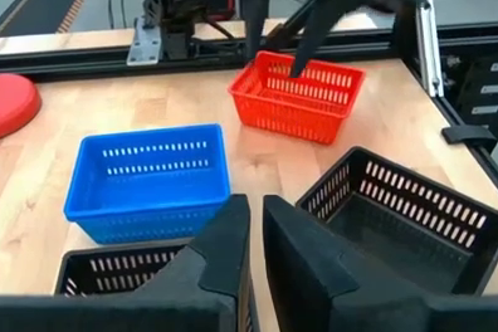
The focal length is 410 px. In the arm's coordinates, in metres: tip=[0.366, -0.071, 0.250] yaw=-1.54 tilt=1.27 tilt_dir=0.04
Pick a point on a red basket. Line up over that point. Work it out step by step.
Red basket: pixel (281, 112)
Where the gripper would land: below the image
Error right in the image ≈ 0.059 m
Error up in the image ≈ 0.346 m
Image right, in the arm's axes = (cos(yaw), sin(yaw)) = (cos(-1.54), sin(-1.54)) = (0.031, -1.000)
Image up, in the arm's axes = (-sin(yaw), cos(yaw)) = (1.000, 0.031)
Move = error right × image right + error up × image up = 0.059 × (0.031, -1.000) + 0.346 × (1.000, 0.031) = (0.348, -0.048) m
New position = tip + move = (0.366, -0.071) + (0.348, -0.048) = (0.714, -0.119) m
Length of the move = √(0.348² + (-0.048)²) = 0.351 m
Lined up before the move (within 0.02 m)? 0.351 ≥ 0.02, so no
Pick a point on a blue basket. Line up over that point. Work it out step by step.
Blue basket: pixel (149, 185)
Where the gripper would land: below the image
Error right in the image ≈ -0.100 m
Error up in the image ≈ 0.270 m
Image right, in the arm's axes = (cos(yaw), sin(yaw)) = (cos(-1.54), sin(-1.54)) = (0.031, -1.000)
Image up, in the arm's axes = (-sin(yaw), cos(yaw)) = (1.000, 0.031)
Move = error right × image right + error up × image up = -0.100 × (0.031, -1.000) + 0.270 × (1.000, 0.031) = (0.267, 0.108) m
New position = tip + move = (0.366, -0.071) + (0.267, 0.108) = (0.633, 0.037) m
Length of the move = √(0.267² + 0.108²) = 0.288 m
Lined up before the move (within 0.02 m)? 0.288 ≥ 0.02, so no
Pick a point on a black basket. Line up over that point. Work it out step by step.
Black basket: pixel (418, 225)
Where the gripper would land: below the image
Error right in the image ≈ 0.179 m
Error up in the image ≈ 0.199 m
Image right, in the arm's axes = (cos(yaw), sin(yaw)) = (cos(-1.54), sin(-1.54)) = (0.031, -1.000)
Image up, in the arm's axes = (-sin(yaw), cos(yaw)) = (1.000, 0.031)
Move = error right × image right + error up × image up = 0.179 × (0.031, -1.000) + 0.199 × (1.000, 0.031) = (0.205, -0.173) m
New position = tip + move = (0.366, -0.071) + (0.205, -0.173) = (0.571, -0.244) m
Length of the move = √(0.205² + (-0.173)²) = 0.268 m
Lined up before the move (within 0.02 m)? 0.268 ≥ 0.02, so no
